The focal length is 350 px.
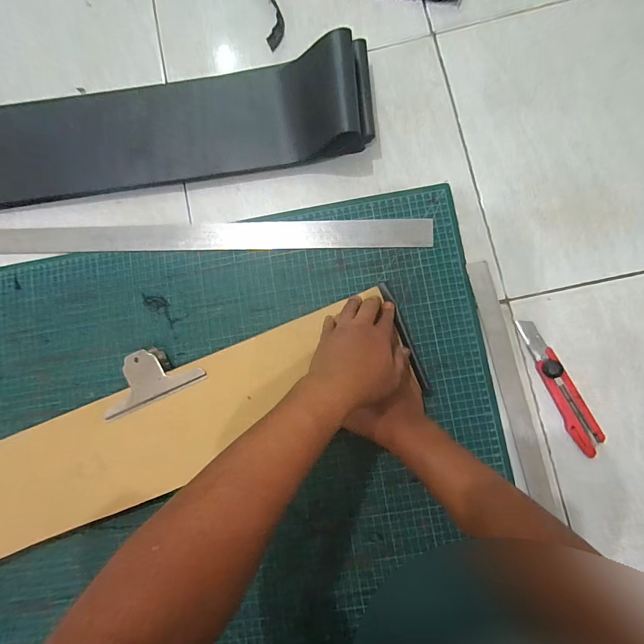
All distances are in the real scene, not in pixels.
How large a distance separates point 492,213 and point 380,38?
0.30m

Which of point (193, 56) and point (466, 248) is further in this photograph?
point (193, 56)

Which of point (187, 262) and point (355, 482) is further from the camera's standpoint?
point (187, 262)

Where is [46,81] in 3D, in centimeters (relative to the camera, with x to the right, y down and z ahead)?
(-43.6, -38.2, 55.5)

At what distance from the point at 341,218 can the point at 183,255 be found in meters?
0.23

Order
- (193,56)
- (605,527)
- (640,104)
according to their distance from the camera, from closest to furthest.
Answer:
1. (605,527)
2. (640,104)
3. (193,56)

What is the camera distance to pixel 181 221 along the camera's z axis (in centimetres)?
50.9

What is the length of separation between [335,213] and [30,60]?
553mm

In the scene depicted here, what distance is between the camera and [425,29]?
0.50 meters

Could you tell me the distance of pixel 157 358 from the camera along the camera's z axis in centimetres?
45.6

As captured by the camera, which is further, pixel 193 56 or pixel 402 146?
pixel 193 56

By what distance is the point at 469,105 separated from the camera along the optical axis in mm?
484

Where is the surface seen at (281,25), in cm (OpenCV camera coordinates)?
(-5.9, -43.5, 51.3)

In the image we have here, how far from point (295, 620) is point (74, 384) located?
16.90 inches

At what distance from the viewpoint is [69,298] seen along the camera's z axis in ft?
1.68

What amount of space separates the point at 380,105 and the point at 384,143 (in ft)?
0.18

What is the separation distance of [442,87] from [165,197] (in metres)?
0.42

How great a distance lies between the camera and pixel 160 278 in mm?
502

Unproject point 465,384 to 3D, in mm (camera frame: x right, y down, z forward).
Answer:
(183, 79, 445)

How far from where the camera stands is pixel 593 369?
0.44m

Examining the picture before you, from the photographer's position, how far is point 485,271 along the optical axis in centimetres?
46.1

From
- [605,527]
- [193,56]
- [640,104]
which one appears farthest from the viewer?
[193,56]

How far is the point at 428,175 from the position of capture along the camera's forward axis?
1.575ft
